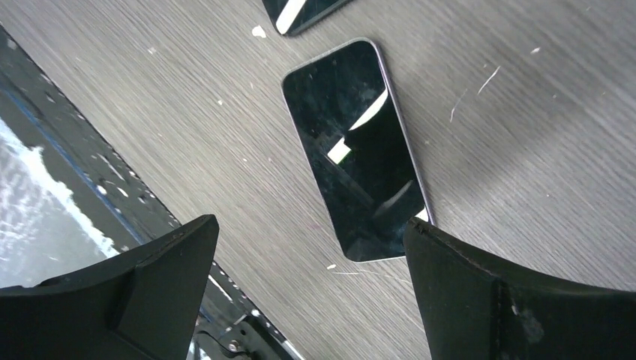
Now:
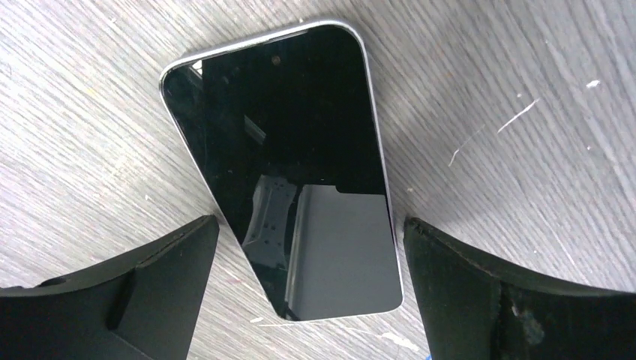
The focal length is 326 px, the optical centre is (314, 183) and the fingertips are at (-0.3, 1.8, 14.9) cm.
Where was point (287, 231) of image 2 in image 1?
[352, 172]
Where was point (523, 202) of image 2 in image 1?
[518, 147]
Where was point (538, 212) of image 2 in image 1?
[535, 155]
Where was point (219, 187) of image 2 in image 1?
[307, 143]
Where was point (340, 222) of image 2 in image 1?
[380, 166]
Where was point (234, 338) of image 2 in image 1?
[315, 286]
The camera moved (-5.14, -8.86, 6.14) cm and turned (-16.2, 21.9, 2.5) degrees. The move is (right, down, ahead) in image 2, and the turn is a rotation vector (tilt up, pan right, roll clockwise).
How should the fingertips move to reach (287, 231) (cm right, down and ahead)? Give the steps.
Match in image 1: (352, 172)
Lens distortion: small
Without the rotation = (352, 172) rotated by (16.2, -21.9, -2.5) degrees = (220, 74)
Disparity in y = 74 - 231 = -157 px
Pixels from centre = 74 - 183 = -109 px
Depth = (focal length × move down - pixels from centre × move ahead) / disparity = (326 × (-8.86) - (-109) × 6.14) / (-157) = (-2888.36 - (-669.26)) / (-157) = -2219.1 / (-157) = 14.1 cm
Right of the camera = (x - centre x) × depth / focal length = (287 - 314) × 14.1 / 326 = -1.2 cm
Down from the camera = (y - centre y) × depth / focal length = (231 - 183) × 14.1 / 326 = 2.1 cm
From the fingertips = (right, down, depth) - fingertips = (-1.2, 2.1, 14.1) - (-0.3, 1.8, 14.9) = (-0.9, 0.3, -0.8) cm
Between the fingers? yes
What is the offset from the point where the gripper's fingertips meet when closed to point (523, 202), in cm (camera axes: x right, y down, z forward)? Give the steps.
Match in image 1: (518, 147)
Lens distortion: small
Without the rotation = (518, 147) rotated by (16.2, -21.9, -2.5) degrees = (376, 54)
Disparity in y = 54 - 202 = -148 px
Pixels from centre = 54 - 183 = -129 px
Depth = (focal length × move down - pixels from centre × move ahead) / disparity = (326 × (-8.86) - (-129) × 6.14) / (-148) = (-2888.36 - (-792.06)) / (-148) = -2096.3 / (-148) = 14.2 cm
Right of the camera = (x - centre x) × depth / focal length = (523 - 314) × 14.2 / 326 = 9.1 cm
Down from the camera = (y - centre y) × depth / focal length = (202 - 183) × 14.2 / 326 = 0.8 cm
From the fingertips = (right, down, depth) - fingertips = (9.1, 0.8, 14.2) - (-0.3, 1.8, 14.9) = (9.4, -1.0, -0.7) cm
Between the fingers? no
